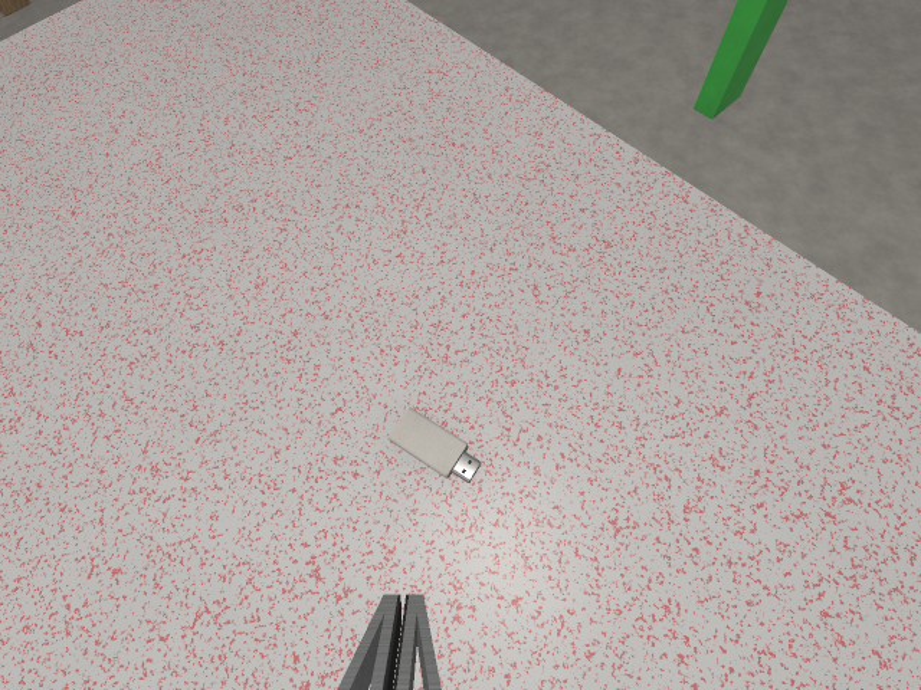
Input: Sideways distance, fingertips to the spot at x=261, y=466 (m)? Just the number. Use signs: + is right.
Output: -0.057
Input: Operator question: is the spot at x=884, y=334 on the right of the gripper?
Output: Yes
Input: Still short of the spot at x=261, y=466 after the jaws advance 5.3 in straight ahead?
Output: No
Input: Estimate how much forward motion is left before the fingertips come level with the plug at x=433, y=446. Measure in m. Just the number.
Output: 0.066
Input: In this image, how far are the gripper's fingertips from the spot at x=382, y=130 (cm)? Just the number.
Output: 21.3
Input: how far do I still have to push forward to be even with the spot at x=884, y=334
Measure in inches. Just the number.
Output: 3.2
